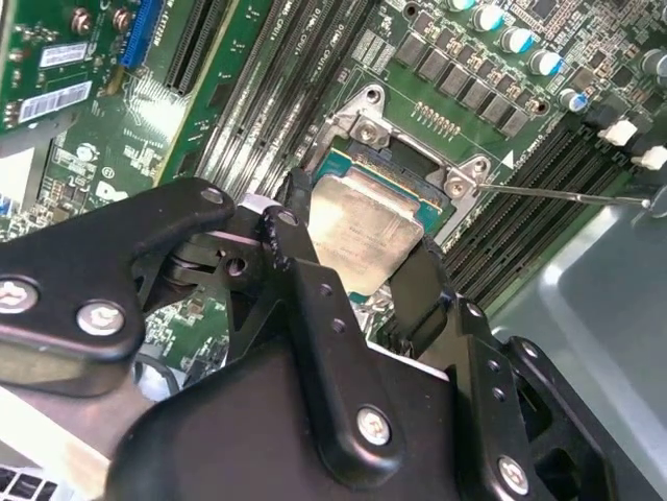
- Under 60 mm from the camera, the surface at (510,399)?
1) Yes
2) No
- 2)
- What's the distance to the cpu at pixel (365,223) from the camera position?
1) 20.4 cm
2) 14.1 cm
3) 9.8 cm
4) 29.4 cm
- 2)
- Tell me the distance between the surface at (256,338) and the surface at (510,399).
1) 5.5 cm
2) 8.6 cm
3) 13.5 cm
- 1)
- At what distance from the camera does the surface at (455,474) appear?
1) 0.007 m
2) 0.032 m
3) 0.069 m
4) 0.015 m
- 3)
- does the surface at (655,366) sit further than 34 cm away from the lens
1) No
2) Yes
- 1)
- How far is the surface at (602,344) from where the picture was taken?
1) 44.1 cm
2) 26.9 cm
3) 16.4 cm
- 3)
